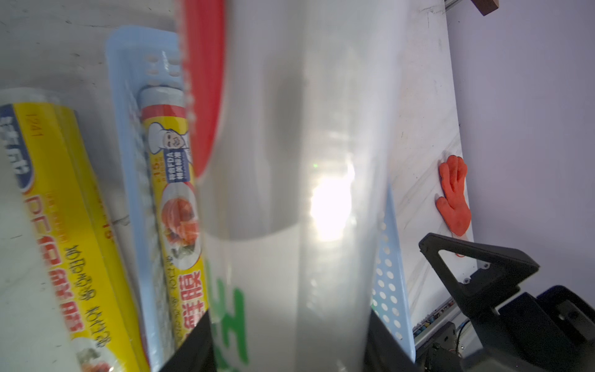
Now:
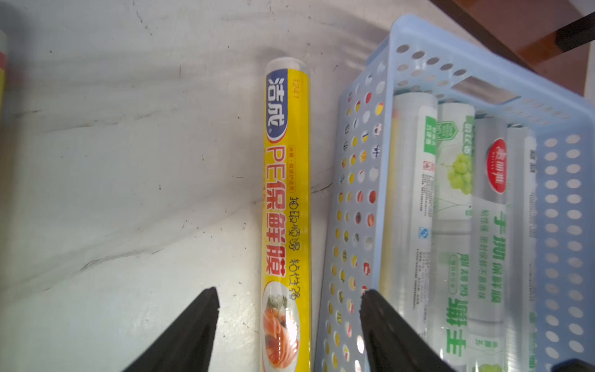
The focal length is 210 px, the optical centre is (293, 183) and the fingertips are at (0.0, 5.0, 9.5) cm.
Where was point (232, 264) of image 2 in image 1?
[40, 331]
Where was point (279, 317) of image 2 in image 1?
[95, 368]
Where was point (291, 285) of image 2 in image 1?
[95, 334]
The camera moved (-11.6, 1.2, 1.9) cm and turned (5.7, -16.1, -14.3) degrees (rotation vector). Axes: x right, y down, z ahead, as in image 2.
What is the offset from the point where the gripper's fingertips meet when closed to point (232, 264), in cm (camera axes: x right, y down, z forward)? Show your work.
In image 1: (40, 331)
Lens distortion: small
Without the rotation = (40, 331) rotated by (-5.7, 16.1, 14.3) degrees = (119, 272)
Disparity in x = 119 - 232 = -113 px
Pixels from centre = 119 - 293 = -174 px
Depth = (focal length × move right - pixels from centre × move ahead) / disparity = (210 × (-11.6) - (-174) × 1.9) / (-113) = (-2436 - (-330.6)) / (-113) = -2105.4 / (-113) = 18.6 cm
Right of the camera ≈ -5.5 cm
Down from the camera ≈ 6.8 cm
Offset = (right, down, depth) - fingertips = (-5.5, 6.8, 18.6) - (0.0, 5.0, 9.5) = (-5.5, 1.8, 9.1) cm
Would closing now pinch that exact spot? no
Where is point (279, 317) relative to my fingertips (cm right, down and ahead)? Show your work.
In image 1: (95, 368)
Lens distortion: small
Without the rotation = (95, 368) rotated by (-5.7, 16.1, 14.3) degrees = (142, 320)
Disparity in x = 142 - 279 = -137 px
Pixels from centre = 142 - 293 = -151 px
Depth = (focal length × move right - pixels from centre × move ahead) / disparity = (210 × (-11.6) - (-151) × 1.9) / (-137) = (-2436 - (-286.9)) / (-137) = -2149.1 / (-137) = 15.7 cm
Right of the camera ≈ -1.0 cm
Down from the camera ≈ 9.4 cm
Offset = (right, down, depth) - fingertips = (-1.0, 9.4, 15.7) - (0.0, 5.0, 9.5) = (-1.0, 4.4, 6.2) cm
Would closing now pinch that exact spot? no
